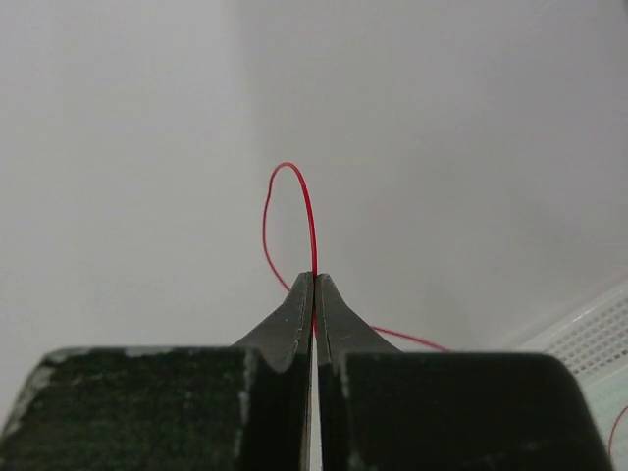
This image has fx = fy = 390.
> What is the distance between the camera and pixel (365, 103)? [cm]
34.0 cm.
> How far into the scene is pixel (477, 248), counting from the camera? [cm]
44.2 cm.
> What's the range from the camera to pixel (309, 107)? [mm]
340 mm.
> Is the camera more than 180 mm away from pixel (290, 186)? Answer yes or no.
Yes.
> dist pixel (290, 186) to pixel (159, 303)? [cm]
22.5 cm.
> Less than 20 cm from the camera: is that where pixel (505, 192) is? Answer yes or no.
No.
